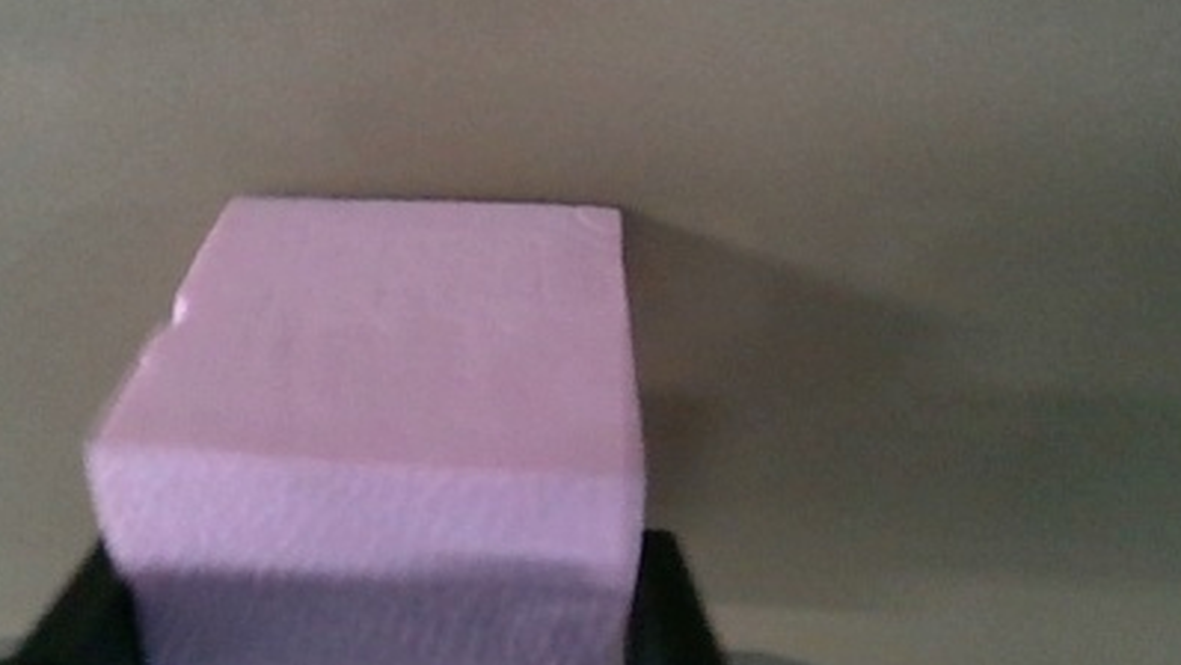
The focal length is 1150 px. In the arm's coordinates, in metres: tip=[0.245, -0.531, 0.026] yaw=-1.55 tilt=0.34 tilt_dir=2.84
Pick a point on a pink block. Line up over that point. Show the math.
Pink block: pixel (366, 467)
Spot straight below the gripper: (391, 617)
Gap right in the image ≈ 0.004 m
Gap up in the image ≈ 0.049 m
Image right, in the arm's axes = (cos(yaw), sin(yaw)) = (cos(-1.55), sin(-1.55)) = (0.021, -1.000)
Image up, in the arm's axes = (-sin(yaw), cos(yaw)) = (1.000, 0.021)
Move = gap right * image right + gap up * image up = 0.004 * (0.021, -1.000) + 0.049 * (1.000, 0.021) = (0.049, -0.003) m
Target = tip + move = (0.245, -0.531) + (0.049, -0.003) = (0.294, -0.534) m
Distance to move = sqrt(0.049^2 + (-0.003)^2) = 0.049 m
Lined up before moving (within 0.02 m)? 0.049 >= 0.02, so no
